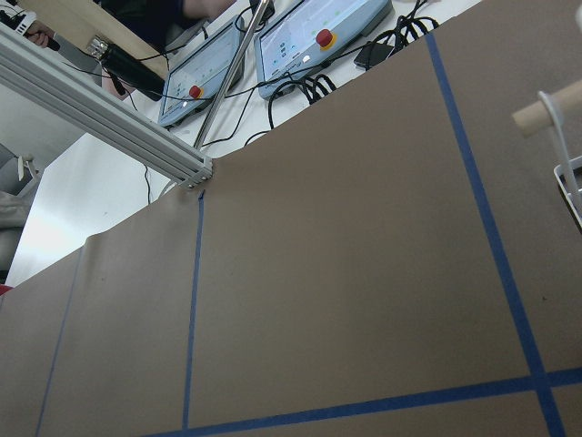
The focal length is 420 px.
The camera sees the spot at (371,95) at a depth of fifty-three centimetres.
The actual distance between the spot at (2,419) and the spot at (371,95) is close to ninety-three centimetres.
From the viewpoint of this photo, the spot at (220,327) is fifty-four centimetres away.
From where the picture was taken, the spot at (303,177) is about fifty-five centimetres away.
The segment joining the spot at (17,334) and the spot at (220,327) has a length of sixty-nine centimetres.
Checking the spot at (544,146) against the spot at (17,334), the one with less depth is the spot at (544,146).
